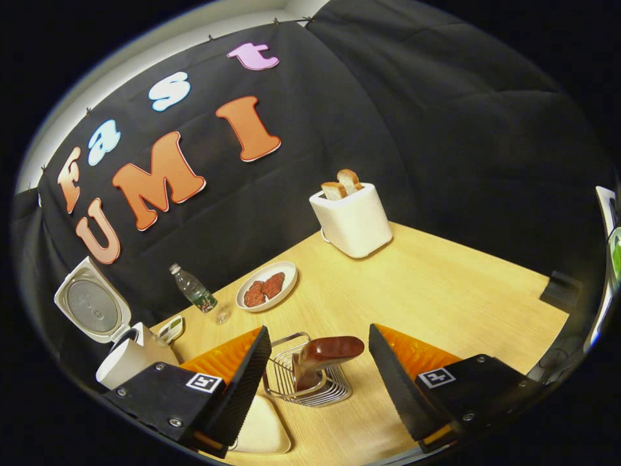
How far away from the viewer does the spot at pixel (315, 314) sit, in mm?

365 millimeters.

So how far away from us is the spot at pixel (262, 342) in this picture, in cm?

12.3 centimeters.

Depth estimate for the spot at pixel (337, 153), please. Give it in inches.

29.4 inches.

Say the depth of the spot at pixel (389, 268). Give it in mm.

380 millimeters.

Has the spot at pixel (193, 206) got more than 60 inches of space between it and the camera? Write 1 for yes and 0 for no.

0

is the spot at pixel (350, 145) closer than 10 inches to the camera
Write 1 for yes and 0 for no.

0

